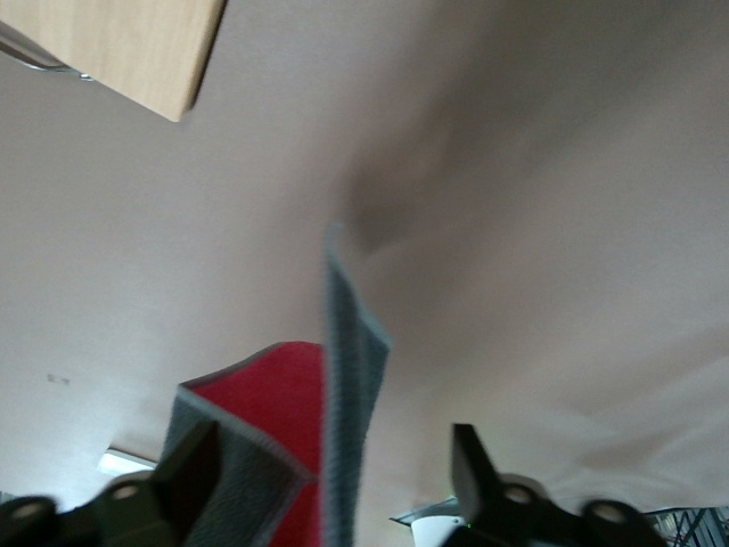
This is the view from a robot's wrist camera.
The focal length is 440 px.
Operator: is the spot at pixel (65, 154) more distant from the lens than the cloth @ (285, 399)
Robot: yes
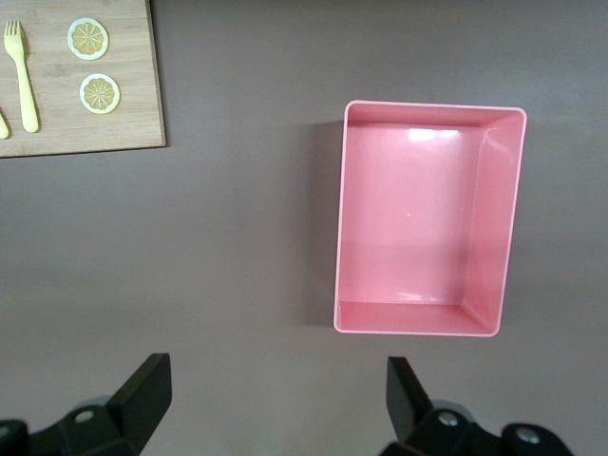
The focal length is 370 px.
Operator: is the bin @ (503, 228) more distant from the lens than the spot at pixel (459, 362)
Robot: no
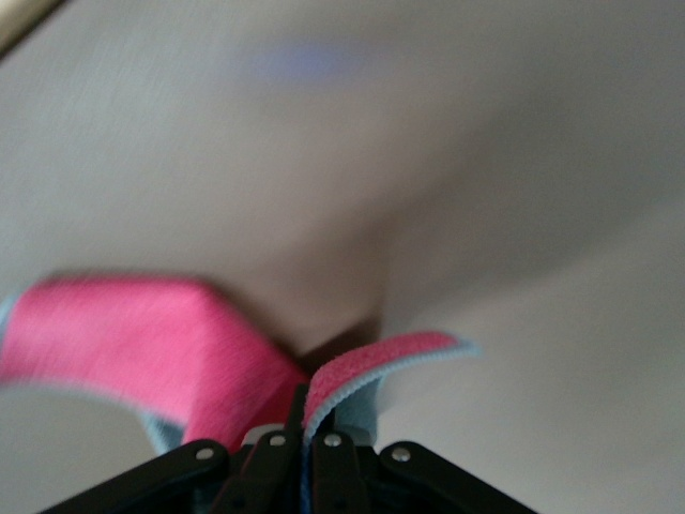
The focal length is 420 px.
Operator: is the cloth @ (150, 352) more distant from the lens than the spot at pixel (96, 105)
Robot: yes
